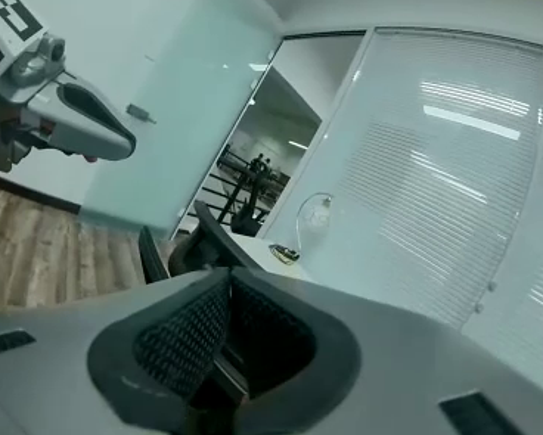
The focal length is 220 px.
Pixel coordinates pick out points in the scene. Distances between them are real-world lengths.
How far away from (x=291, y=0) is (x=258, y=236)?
2.280 m

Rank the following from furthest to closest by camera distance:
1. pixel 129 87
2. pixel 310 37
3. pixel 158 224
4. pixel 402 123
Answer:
pixel 158 224
pixel 310 37
pixel 129 87
pixel 402 123

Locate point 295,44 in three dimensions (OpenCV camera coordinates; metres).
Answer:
(0.306, -1.632, 1.757)

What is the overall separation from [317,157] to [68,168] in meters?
1.747

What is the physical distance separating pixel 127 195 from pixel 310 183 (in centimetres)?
146.8

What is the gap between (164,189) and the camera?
6.045 feet

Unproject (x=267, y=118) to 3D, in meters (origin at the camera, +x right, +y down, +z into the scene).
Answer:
(-0.018, -1.223, 2.611)

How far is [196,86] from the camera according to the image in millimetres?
1495

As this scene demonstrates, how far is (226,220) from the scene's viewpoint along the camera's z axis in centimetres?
295.4

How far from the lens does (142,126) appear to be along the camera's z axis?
139.8 centimetres

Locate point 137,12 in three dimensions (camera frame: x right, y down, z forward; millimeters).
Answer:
(-862, -1339, 898)

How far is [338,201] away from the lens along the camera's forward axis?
45.64 inches

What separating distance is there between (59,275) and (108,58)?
143.6cm

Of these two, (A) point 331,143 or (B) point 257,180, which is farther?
(B) point 257,180

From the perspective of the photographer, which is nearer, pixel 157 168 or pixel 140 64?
pixel 140 64

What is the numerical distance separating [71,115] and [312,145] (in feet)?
4.266

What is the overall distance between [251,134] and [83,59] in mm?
2018

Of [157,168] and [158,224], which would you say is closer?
[157,168]

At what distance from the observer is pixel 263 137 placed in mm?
2754

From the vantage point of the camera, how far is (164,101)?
1.399m

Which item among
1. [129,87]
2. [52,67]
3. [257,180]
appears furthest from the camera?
[257,180]

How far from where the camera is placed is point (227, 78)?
1.624 meters

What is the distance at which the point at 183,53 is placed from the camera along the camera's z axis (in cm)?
127.5
